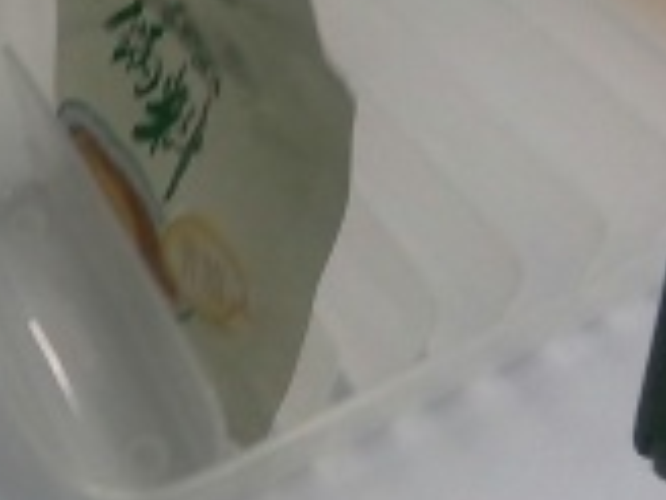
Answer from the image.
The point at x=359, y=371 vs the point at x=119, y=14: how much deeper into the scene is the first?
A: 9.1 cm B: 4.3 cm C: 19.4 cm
B: 4.3 cm
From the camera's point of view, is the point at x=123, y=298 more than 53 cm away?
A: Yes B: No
B: No
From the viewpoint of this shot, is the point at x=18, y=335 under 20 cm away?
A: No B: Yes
A: No
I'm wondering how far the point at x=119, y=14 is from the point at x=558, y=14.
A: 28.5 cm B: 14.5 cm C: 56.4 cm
B: 14.5 cm
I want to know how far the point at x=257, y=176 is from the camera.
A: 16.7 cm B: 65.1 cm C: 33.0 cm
A: 16.7 cm
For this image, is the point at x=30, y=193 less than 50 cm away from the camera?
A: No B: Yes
B: Yes
